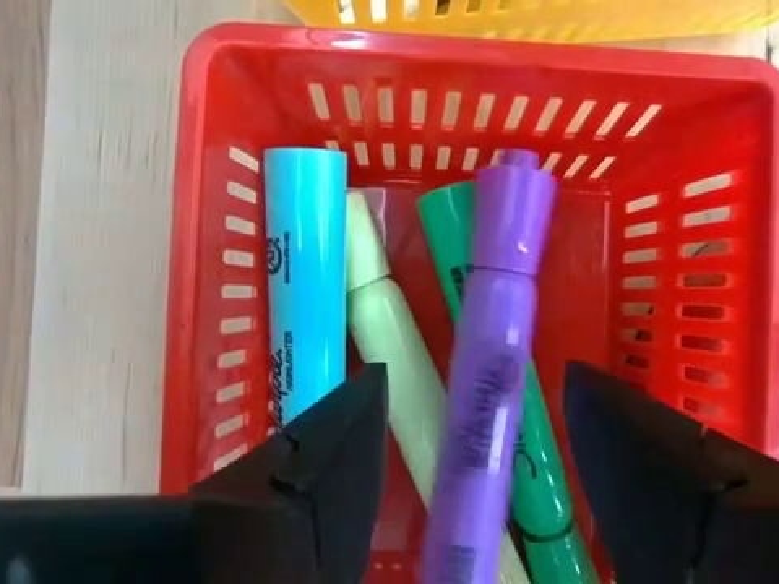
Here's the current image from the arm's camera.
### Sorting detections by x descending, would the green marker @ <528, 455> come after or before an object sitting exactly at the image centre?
Before

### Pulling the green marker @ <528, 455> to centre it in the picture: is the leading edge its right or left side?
Left

